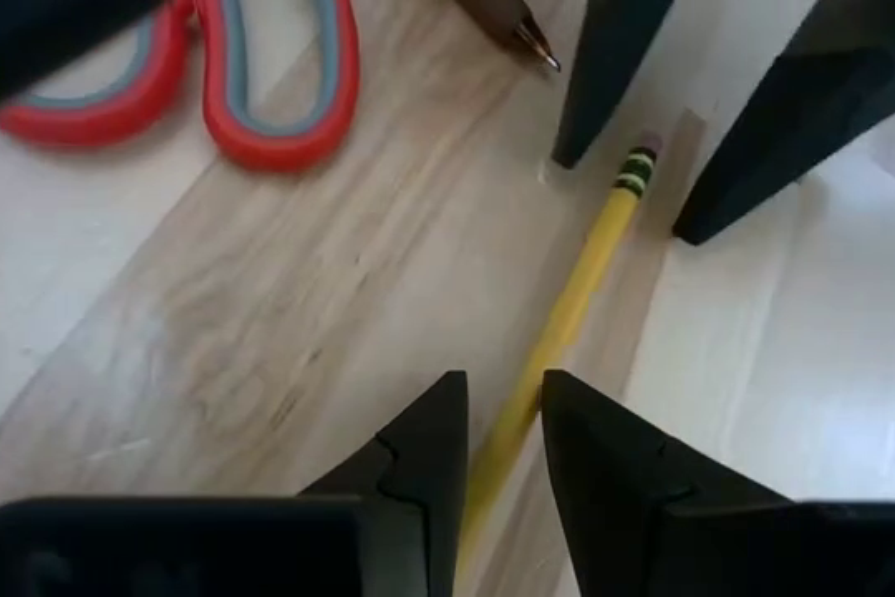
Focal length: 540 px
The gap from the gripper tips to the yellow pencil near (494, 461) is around 1.3 centimetres.
